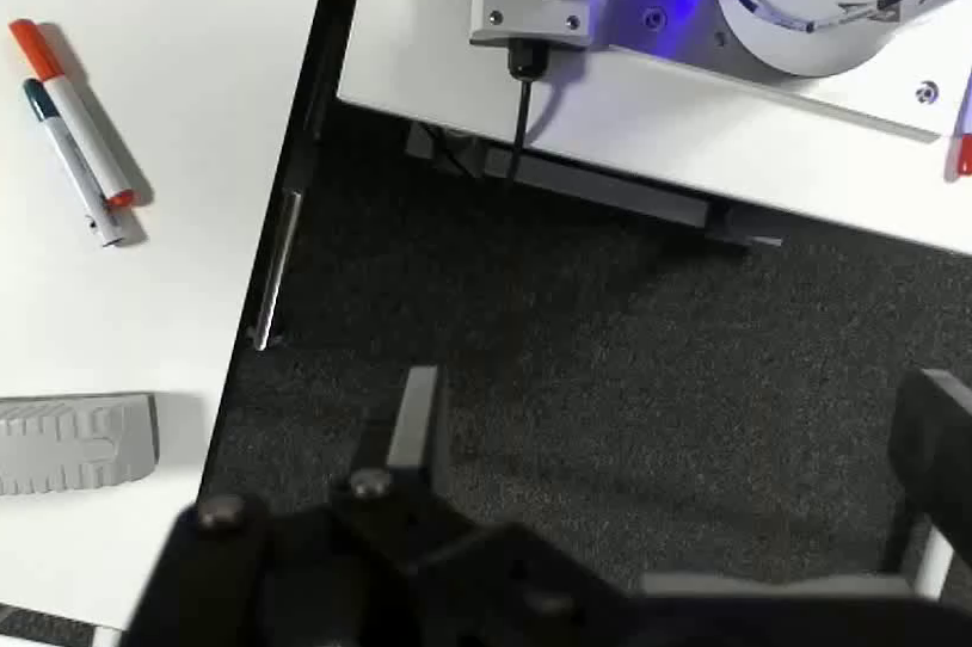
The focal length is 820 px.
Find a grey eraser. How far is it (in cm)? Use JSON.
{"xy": [22, 443], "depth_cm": 54.1}
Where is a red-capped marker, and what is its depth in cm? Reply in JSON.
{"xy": [111, 180], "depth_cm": 56.4}
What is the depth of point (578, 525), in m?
1.41
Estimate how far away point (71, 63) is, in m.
0.57
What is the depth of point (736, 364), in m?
1.39
